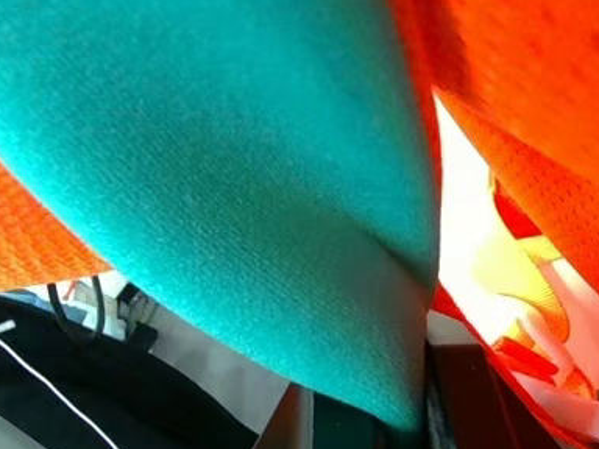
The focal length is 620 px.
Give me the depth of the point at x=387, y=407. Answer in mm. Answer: ~66 mm
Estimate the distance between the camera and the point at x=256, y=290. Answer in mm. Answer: ~63 mm
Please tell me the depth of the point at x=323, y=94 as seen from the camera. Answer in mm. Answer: ~62 mm
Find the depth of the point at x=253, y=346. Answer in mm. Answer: ~64 mm
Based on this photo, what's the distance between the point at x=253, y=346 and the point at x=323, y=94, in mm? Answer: ~27 mm
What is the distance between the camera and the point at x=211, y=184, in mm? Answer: ~63 mm
